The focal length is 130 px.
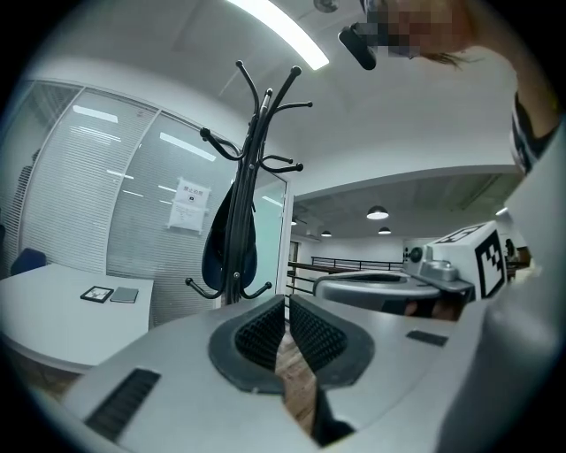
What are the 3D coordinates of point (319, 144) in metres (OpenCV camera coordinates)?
(0.685, -1.618, 2.308)

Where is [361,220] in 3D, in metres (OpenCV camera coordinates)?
(2.661, -0.226, 4.237)

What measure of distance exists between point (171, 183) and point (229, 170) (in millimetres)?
688

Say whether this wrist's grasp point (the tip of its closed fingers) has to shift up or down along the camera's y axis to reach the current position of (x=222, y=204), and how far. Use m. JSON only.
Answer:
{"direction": "up", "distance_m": 0.112}

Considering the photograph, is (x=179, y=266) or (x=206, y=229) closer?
(x=179, y=266)

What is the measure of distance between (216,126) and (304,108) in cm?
156.0

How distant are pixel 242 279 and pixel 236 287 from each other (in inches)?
1.04

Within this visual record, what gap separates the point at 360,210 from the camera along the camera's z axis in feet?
12.388

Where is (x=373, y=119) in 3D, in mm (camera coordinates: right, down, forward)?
(1519, -1852, 1633)

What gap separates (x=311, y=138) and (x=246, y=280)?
3005 millimetres

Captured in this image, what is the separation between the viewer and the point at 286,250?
216.6 centimetres

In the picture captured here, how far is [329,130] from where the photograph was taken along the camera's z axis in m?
2.175

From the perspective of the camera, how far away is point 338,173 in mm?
1949

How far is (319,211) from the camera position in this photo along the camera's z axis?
4.445 metres

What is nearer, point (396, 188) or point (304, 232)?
point (396, 188)

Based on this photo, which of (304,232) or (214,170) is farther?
(304,232)

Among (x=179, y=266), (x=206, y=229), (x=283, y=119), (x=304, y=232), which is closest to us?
(x=179, y=266)

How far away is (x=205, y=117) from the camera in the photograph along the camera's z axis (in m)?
1.210

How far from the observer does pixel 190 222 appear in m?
1.143

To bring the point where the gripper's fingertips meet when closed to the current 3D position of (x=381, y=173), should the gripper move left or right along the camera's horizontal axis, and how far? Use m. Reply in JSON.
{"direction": "right", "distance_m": 1.313}

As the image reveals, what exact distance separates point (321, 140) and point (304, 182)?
0.968 meters

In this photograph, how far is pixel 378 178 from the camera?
1.545 meters

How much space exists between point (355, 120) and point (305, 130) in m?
0.987

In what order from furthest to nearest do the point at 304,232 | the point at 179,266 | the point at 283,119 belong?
the point at 304,232, the point at 283,119, the point at 179,266

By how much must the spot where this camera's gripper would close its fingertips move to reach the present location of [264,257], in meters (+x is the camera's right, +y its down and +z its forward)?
(-0.307, 0.399, 1.859)

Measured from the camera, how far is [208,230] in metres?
1.278

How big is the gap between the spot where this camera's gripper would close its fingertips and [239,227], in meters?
0.207
